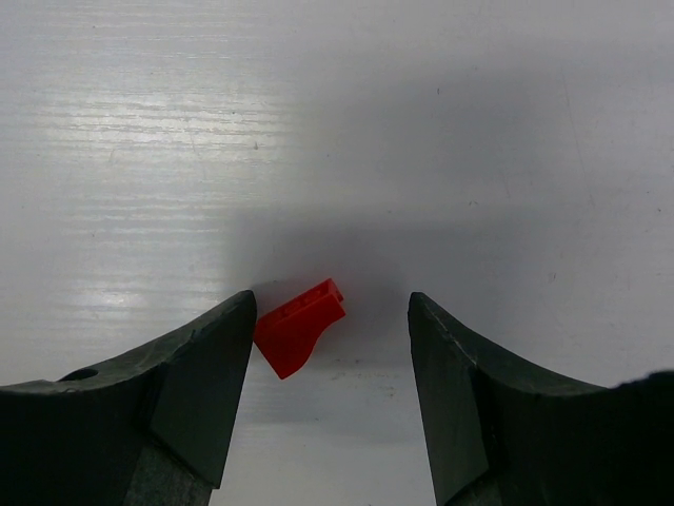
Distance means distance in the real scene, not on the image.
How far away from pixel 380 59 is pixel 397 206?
0.047 m

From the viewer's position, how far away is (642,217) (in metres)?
0.151

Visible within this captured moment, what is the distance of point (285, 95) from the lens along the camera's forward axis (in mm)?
131

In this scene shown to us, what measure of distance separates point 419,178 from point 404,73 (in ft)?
0.112

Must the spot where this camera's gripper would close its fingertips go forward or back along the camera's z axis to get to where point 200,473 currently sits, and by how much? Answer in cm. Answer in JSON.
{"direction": "back", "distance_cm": 5.5}

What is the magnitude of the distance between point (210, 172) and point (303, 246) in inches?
1.55

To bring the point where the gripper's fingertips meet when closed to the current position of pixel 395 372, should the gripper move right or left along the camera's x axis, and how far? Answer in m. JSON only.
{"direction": "right", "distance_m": 0.025}

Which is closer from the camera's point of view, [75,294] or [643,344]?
[75,294]

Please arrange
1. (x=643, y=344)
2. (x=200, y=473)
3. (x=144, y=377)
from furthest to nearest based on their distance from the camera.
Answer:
(x=643, y=344) → (x=200, y=473) → (x=144, y=377)

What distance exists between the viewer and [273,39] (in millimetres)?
127

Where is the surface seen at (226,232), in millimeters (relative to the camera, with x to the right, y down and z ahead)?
(-41, -6, 141)

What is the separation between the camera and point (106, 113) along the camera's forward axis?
0.422ft

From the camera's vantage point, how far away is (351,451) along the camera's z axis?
6.62 inches

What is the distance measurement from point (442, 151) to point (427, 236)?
0.030m

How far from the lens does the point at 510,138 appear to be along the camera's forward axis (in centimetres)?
14.0

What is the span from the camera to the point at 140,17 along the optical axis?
4.82 inches

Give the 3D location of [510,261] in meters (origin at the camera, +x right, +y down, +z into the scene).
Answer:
(0.060, 0.004, 0.151)

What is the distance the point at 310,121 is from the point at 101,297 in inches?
3.74

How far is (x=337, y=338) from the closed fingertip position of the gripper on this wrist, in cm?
1.6

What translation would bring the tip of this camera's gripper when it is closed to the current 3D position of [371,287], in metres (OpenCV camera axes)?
(0.015, -0.005, 0.001)

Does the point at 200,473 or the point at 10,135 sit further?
the point at 10,135

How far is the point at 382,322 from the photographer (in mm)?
154

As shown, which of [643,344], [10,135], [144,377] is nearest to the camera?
[144,377]

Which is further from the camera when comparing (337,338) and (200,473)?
(337,338)

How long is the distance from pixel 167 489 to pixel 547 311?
0.138 m

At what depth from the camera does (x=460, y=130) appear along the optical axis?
5.43 inches

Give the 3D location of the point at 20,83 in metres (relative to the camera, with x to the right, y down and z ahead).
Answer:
(-0.099, -0.051, 0.125)
